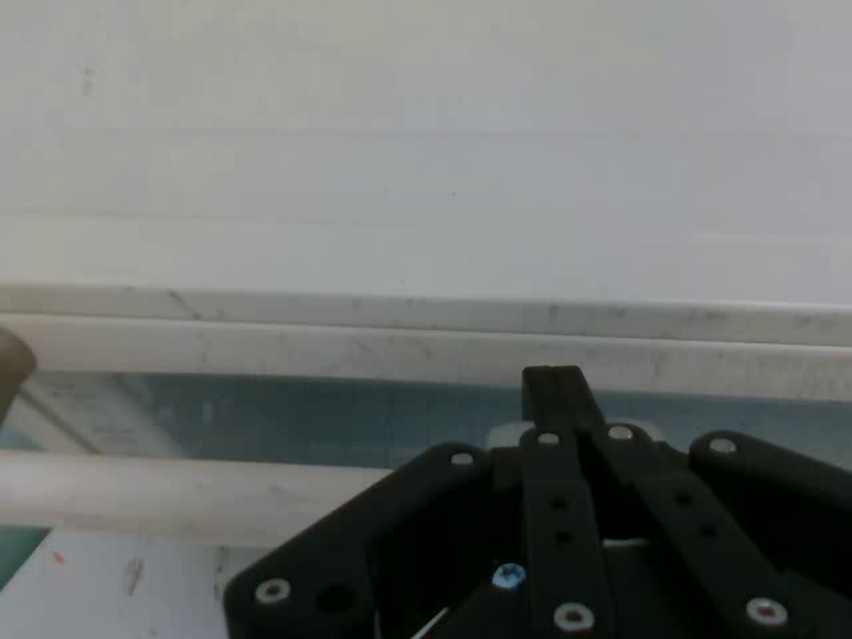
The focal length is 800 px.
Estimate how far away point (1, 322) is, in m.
0.225
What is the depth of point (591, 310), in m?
0.200
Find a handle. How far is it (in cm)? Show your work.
Pixel: (161, 486)
Edge pixels: (191, 538), (195, 461)
Apparent size = √((195 - 191)² + (538 - 461)²) = 77 px
Real size ≈ 1.9 cm
Distance from the camera = focal length × real size / apparent size = 800 × 1.9 / 77 = 19.7 cm
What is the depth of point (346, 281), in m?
0.203
